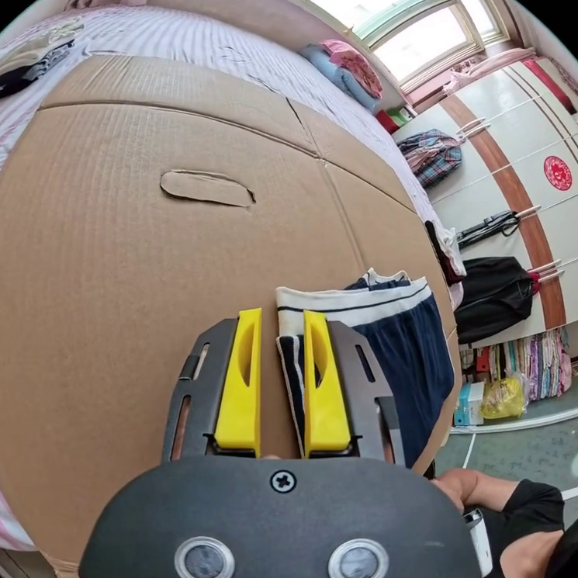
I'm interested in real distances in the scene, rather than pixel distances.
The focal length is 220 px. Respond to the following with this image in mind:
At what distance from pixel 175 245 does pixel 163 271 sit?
0.100 feet

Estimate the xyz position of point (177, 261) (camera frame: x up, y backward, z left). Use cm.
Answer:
(2.8, -19.0, 10.5)

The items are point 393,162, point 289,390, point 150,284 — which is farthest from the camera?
point 393,162

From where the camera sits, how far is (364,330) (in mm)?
297

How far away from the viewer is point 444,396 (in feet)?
1.528

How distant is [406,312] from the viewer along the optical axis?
404 mm

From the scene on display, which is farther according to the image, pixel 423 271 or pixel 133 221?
pixel 423 271

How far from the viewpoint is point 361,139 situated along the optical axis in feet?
2.970

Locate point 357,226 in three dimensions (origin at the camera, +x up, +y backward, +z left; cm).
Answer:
(13.2, -44.4, -14.4)

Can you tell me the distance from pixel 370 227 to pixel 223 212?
0.367 m

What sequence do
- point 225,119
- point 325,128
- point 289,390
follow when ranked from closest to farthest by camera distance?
point 289,390
point 225,119
point 325,128

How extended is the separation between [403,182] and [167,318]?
1.398 m

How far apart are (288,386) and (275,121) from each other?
0.520m

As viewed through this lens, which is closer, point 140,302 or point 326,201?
point 140,302

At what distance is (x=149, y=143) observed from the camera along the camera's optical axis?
0.682 feet

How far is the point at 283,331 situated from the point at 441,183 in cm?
275.4

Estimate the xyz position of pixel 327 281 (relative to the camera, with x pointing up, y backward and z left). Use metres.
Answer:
(0.012, -0.318, -0.057)

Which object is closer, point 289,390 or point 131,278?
point 131,278

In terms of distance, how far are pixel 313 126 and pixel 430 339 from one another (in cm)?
65.3

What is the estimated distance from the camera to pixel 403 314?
39.1 cm

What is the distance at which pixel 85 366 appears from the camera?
11.2 cm

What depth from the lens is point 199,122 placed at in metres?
0.274

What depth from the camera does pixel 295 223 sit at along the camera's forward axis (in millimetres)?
319
